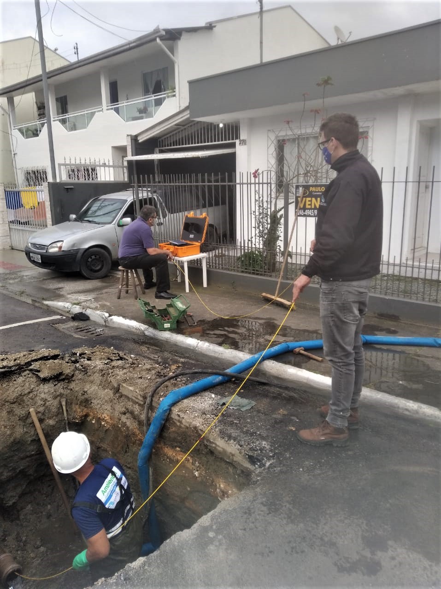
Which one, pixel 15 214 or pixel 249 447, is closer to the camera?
pixel 249 447

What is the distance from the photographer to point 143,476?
3701 mm

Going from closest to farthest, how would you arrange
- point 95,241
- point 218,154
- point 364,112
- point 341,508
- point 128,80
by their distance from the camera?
1. point 341,508
2. point 364,112
3. point 95,241
4. point 218,154
5. point 128,80

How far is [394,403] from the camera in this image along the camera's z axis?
12.5 ft

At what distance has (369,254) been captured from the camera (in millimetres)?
3070

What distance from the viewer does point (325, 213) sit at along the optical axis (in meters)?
3.07

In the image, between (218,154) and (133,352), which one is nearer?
(133,352)

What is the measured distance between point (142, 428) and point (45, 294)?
17.8ft

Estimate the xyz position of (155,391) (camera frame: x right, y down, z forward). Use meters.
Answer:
(-0.62, 0.93, 4.22)

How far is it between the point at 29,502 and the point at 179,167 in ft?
39.0

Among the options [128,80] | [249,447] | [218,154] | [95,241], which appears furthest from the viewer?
[128,80]

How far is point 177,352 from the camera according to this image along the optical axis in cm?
553

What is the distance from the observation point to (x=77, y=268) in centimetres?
979

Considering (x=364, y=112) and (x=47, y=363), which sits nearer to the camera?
(x=47, y=363)

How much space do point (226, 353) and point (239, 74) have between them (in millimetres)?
6637

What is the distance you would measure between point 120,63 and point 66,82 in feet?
17.7

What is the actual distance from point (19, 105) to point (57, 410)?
24870 mm

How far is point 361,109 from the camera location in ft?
27.8

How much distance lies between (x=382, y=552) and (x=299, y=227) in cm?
762

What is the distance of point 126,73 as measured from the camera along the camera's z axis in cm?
1883

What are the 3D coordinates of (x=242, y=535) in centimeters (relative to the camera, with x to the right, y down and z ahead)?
(12, 131, 240)

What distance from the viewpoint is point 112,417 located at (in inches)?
177

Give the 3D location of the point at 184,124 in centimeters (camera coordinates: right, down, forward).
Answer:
(-106, -504, 1305)
